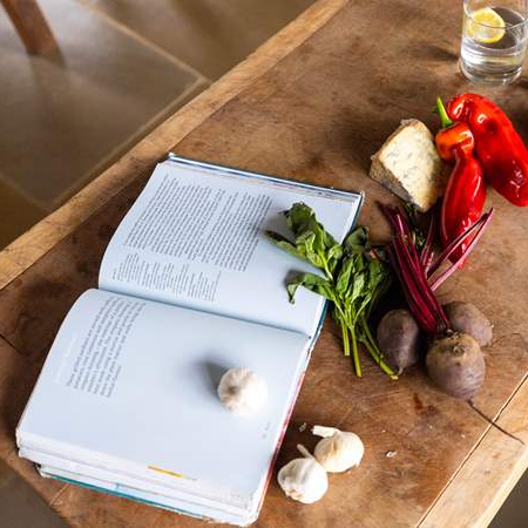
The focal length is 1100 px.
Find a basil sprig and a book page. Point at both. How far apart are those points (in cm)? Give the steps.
Basil sprig: at (339, 278), depth ≈ 110.7 cm
Book page: at (162, 393), depth ≈ 106.1 cm
Offset in the image plane ≈ 20.3 cm
Depth offset = 110.7 - 106.1 = 4.6 cm
Distance = √(offset in the image plane² + depth offset²) = √(20.3² + 4.6²) = 20.8 cm
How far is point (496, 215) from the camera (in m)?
1.215
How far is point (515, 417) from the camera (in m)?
1.093
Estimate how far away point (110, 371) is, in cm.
107.4
